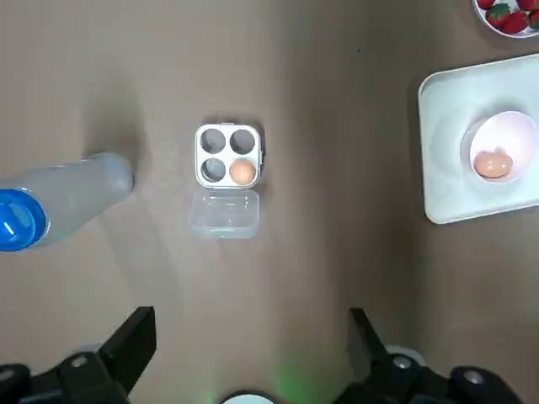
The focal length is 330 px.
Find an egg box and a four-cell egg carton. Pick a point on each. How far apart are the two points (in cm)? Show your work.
Egg box: at (223, 145), depth ≈ 53.5 cm
Four-cell egg carton: at (225, 212), depth ≈ 50.7 cm
Difference in the image plane ≈ 11.0 cm
Depth difference = 53.5 − 50.7 = 2.8 cm
Straight-line distance = √(difference in the image plane² + depth difference²) = √(11.0² + 2.8²) = 11.4 cm
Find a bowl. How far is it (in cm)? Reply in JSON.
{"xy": [508, 132], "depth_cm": 55.5}
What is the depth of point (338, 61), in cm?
52.9
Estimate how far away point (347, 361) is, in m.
0.67
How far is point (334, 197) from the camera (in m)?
0.58
